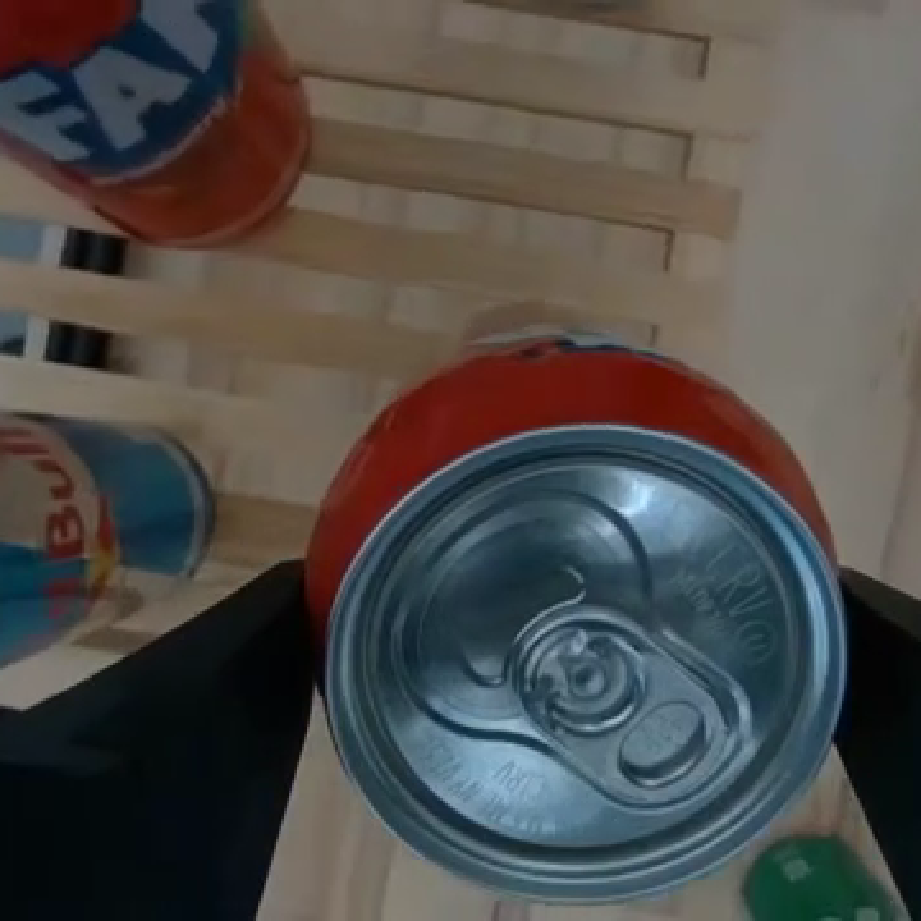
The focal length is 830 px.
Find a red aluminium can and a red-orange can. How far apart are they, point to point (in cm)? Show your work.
Red aluminium can: at (131, 93), depth ≈ 14.4 cm
Red-orange can: at (574, 592), depth ≈ 8.7 cm
Difference in the image plane ≈ 10.8 cm
Depth difference = 14.4 - 8.7 = 5.7 cm
Total distance = sqrt(difference in the image plane^2 + depth difference^2) = sqrt(10.8^2 + 5.7^2) = 12.2 cm
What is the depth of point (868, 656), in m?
0.09
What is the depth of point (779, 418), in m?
0.39
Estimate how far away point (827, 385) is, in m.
0.39
